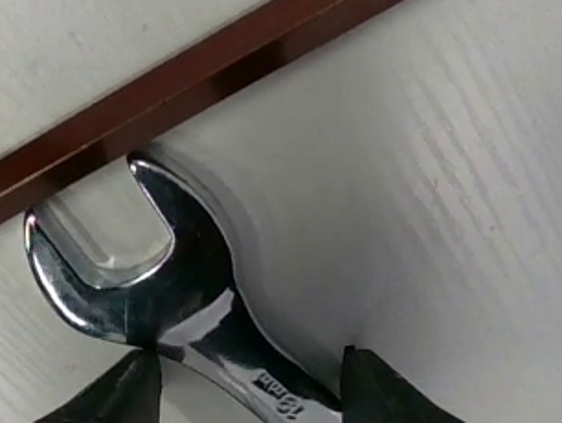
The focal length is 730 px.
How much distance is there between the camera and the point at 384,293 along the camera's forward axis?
0.140 meters

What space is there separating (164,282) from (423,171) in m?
0.051

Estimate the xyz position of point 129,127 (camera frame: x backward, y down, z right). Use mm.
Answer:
(-120, -14, -25)

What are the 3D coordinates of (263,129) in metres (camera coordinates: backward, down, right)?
(-0.126, -0.014, -0.003)

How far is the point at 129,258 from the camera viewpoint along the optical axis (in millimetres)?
136

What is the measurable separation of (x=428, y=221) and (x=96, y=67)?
65 mm

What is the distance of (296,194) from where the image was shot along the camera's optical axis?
0.131m

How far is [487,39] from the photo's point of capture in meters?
0.121

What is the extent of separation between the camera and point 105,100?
0.121 metres

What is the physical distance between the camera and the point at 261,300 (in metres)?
0.140

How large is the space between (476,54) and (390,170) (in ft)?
0.078

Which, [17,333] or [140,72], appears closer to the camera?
[140,72]

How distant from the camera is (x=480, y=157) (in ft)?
0.424

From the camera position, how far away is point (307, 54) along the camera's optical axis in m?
0.121

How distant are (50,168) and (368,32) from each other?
58 mm

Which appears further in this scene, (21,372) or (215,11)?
(21,372)

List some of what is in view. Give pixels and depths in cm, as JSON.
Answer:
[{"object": "hex key", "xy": [217, 72], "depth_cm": 11.6}, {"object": "silver wrench", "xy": [147, 293], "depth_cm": 13.4}]
